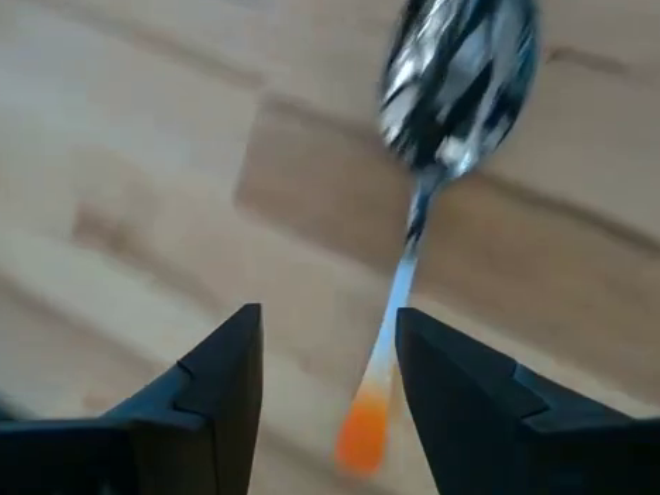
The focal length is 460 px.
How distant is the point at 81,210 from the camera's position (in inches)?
7.06

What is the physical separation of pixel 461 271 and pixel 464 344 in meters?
0.06

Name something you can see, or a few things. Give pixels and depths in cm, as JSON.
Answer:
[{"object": "orange-handled spoon", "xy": [437, 147], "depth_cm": 12.0}]

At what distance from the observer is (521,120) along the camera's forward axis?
11.8cm

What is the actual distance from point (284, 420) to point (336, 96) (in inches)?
5.16

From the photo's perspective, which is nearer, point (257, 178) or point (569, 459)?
point (569, 459)

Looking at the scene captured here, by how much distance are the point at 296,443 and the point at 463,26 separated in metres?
0.17

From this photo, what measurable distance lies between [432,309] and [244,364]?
8.5 cm

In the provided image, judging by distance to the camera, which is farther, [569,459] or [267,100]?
[267,100]

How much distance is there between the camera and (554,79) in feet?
0.37

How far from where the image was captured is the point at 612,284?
127 millimetres

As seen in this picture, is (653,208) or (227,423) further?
(653,208)

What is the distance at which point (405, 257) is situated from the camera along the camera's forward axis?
142 mm

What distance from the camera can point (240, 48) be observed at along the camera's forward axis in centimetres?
13.3

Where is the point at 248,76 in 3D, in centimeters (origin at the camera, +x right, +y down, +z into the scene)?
(-2.4, -5.1, 13.5)

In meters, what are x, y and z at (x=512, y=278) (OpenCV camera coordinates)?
(0.052, 0.009, 0.135)

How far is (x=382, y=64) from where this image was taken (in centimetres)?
12.3

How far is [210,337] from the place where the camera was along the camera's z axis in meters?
0.08
